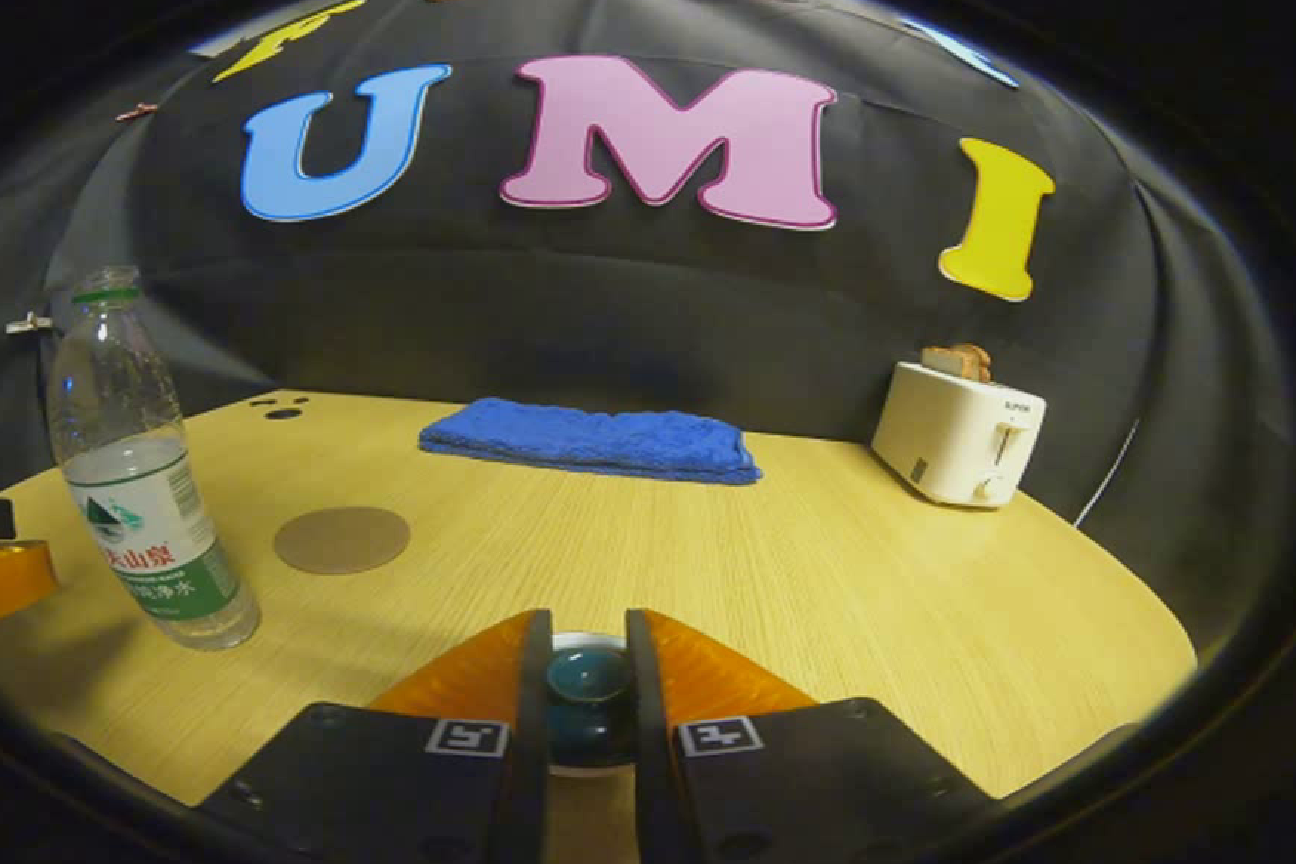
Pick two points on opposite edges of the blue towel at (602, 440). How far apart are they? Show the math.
Real span ≈ 37.0 cm
Opposite edges: (425, 427), (747, 451)
Span in pixels = √((747 − 425)² + (451 − 427)²) = 323 px
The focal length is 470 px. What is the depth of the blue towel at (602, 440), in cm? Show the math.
Distance from the camera = focal length × real span / span in pixels = 470 × 37.0 / 323 = 53.8 cm
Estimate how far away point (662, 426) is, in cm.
57.4
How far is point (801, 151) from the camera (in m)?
0.424
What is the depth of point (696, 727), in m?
0.071
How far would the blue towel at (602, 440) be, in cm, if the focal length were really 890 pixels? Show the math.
Distance from the camera = focal length × real span / span in pixels = 890 × 37.0 / 323 = 102.0 cm
